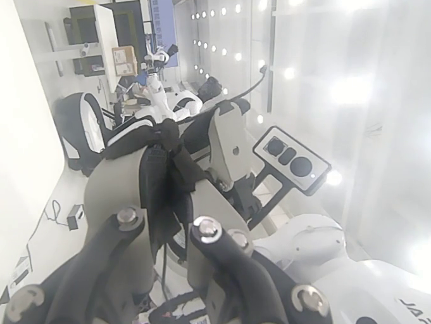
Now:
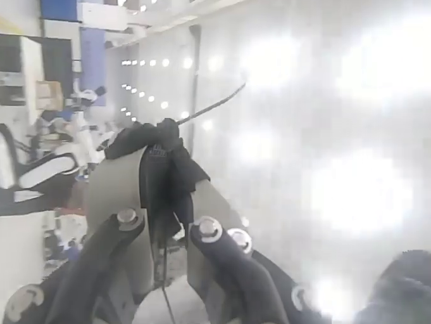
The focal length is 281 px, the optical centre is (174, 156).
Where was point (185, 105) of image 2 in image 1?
[261, 53]
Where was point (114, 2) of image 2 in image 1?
out of view
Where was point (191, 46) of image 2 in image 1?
out of view
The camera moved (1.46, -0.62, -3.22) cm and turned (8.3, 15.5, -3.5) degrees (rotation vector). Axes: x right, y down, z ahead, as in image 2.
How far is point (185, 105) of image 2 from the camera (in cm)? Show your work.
Same point in image 1: (261, 53)
Lens distortion: small
Without the rotation = (261, 53) rotated by (-8.3, -15.5, 3.5) degrees = (185, 104)
Parallax in y = 104 - 105 = -1 px, too small to triangulate
Depth ≈ 707.0 cm
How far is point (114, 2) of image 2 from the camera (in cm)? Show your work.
Same point in image 1: out of view, so can't triangulate
Depth ≈ 639.7 cm
